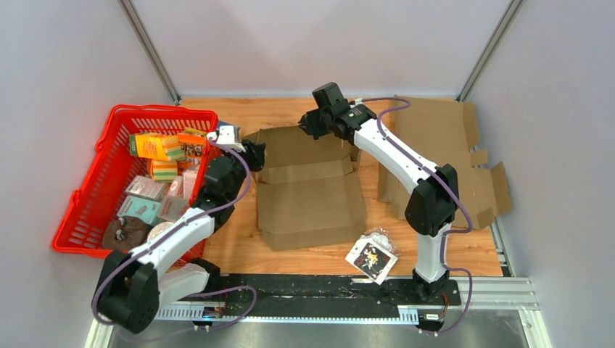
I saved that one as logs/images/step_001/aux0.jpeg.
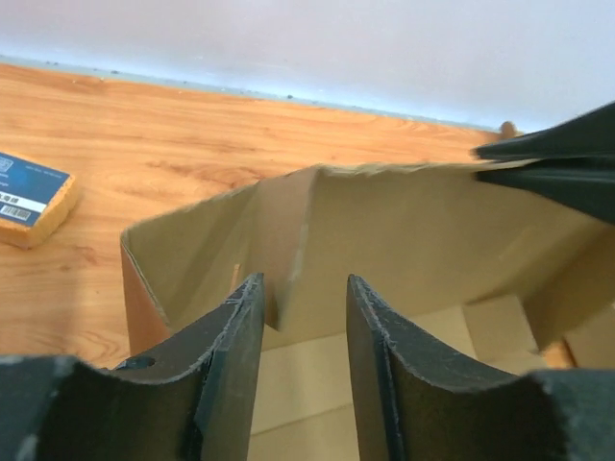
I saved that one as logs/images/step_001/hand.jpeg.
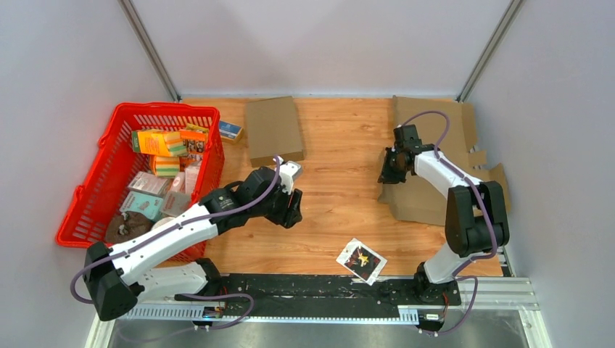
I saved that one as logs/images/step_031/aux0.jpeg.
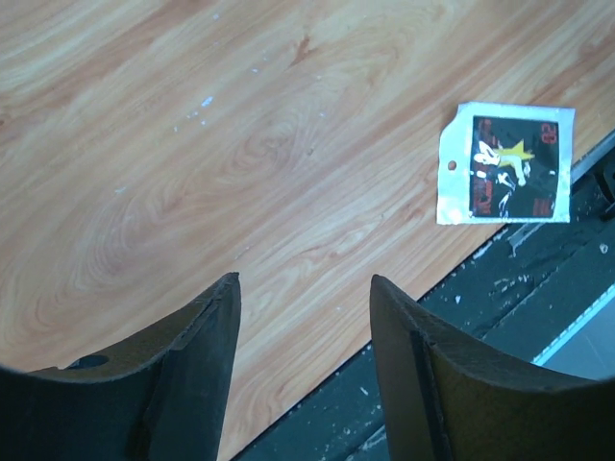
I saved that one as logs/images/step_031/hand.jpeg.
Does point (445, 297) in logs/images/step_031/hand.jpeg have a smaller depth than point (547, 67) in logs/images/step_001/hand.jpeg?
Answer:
Yes
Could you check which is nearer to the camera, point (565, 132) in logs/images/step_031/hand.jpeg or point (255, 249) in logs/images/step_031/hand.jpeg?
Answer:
Point (255, 249) in logs/images/step_031/hand.jpeg
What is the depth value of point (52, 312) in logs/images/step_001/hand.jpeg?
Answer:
31.7cm
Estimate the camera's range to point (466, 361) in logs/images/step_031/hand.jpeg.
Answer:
7.7cm
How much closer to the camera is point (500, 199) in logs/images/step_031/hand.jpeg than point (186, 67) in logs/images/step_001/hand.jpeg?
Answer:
19.5cm
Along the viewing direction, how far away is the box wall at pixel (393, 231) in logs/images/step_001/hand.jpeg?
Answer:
22.8cm
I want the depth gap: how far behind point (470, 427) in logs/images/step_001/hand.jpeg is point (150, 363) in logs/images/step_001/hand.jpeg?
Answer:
2.7cm
